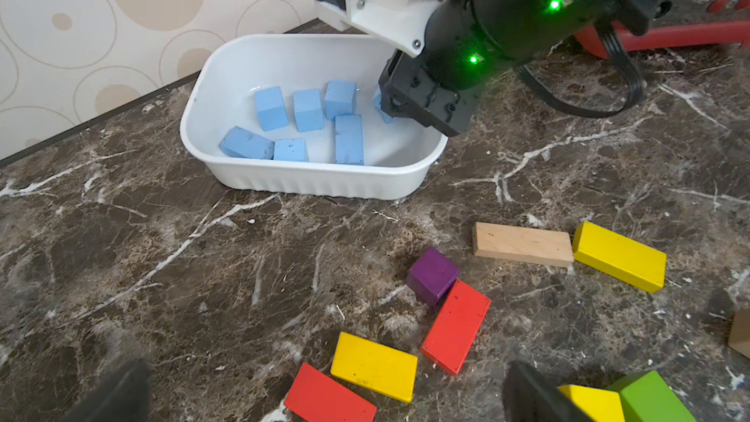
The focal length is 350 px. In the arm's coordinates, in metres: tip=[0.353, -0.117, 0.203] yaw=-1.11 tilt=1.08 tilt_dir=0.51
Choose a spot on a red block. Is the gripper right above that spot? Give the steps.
Red block: pixel (336, 411)
Spot straight below the gripper: (353, 417)
Gap right in the picture ≈ -0.012 m
Gap up in the picture ≈ 0.004 m
Picture right, in the arm's axes = (cos(yaw), sin(yaw)) = (cos(-1.11), sin(-1.11)) = (0.445, -0.896)
Picture up, in the arm's axes = (-sin(yaw), cos(yaw)) = (0.896, 0.445)
Move = gap right × picture right + gap up × picture up = -0.012 × (0.445, -0.896) + 0.004 × (0.896, 0.445) = (-0.002, 0.013) m
Target = tip + move = (0.353, -0.117) + (-0.002, 0.013) = (0.351, -0.104) m
Distance to move = √((-0.002)² + 0.013²) = 0.013 m
Lined up (within 0.02 m)? 0.013 < 0.02, so yes
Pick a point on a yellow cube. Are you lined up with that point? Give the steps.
Yellow cube: pixel (371, 365)
Spot straight below the gripper: (353, 417)
Gap right in the picture ≈ 0.015 m
Gap up in the picture ≈ 0.030 m
Picture right, in the arm's axes = (cos(yaw), sin(yaw)) = (cos(-1.11), sin(-1.11)) = (0.445, -0.896)
Picture up, in the arm's axes = (-sin(yaw), cos(yaw)) = (0.896, 0.445)
Move = gap right × picture right + gap up × picture up = 0.015 × (0.445, -0.896) + 0.030 × (0.896, 0.445) = (0.034, 0.000) m
Target = tip + move = (0.353, -0.117) + (0.034, 0.000) = (0.387, -0.117) m
Distance to move = √(0.034² + 0.000²) = 0.034 m
Lined up (within 0.02 m)? 0.034 ≥ 0.02, so no
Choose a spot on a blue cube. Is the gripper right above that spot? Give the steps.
Blue cube: pixel (273, 118)
Spot straight below the gripper: (353, 417)
Gap right in the picture ≈ -0.075 m
Gap up in the picture ≈ 0.261 m
Picture right, in the arm's axes = (cos(yaw), sin(yaw)) = (cos(-1.11), sin(-1.11)) = (0.445, -0.896)
Picture up, in the arm's axes = (-sin(yaw), cos(yaw)) = (0.896, 0.445)
Move = gap right × picture right + gap up × picture up = -0.075 × (0.445, -0.896) + 0.261 × (0.896, 0.445) = (0.200, 0.183) m
Target = tip + move = (0.353, -0.117) + (0.200, 0.183) = (0.553, 0.066) m
Distance to move = √(0.200² + 0.183²) = 0.271 m
Lined up (within 0.02 m)? 0.271 ≥ 0.02, so no
